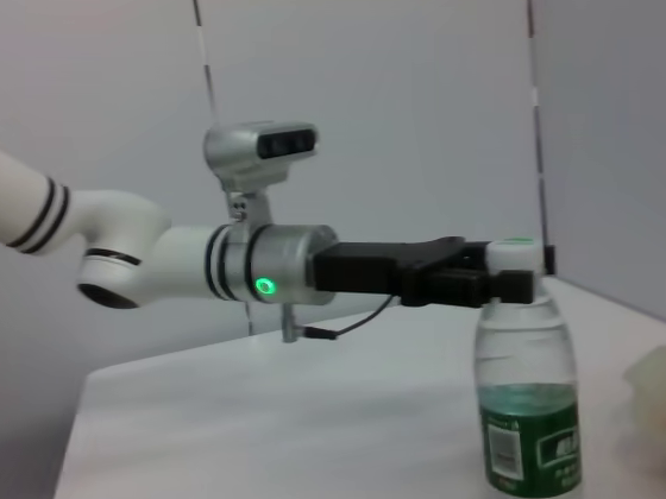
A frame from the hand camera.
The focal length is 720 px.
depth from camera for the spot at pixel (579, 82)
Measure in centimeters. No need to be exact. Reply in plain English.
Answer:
The spot at pixel (579, 82) sits 83 centimeters from the camera.
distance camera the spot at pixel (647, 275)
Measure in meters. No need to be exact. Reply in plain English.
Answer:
From the lens, the spot at pixel (647, 275) is about 0.77 meters away.
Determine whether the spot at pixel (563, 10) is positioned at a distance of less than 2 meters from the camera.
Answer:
Yes
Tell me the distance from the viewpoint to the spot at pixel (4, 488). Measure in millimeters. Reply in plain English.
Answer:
The camera is separated from the spot at pixel (4, 488) by 863 millimeters.
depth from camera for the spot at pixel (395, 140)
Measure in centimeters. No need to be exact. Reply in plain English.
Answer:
In camera coordinates, the spot at pixel (395, 140) has a depth of 90 centimeters.
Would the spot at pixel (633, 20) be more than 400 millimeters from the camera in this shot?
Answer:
Yes
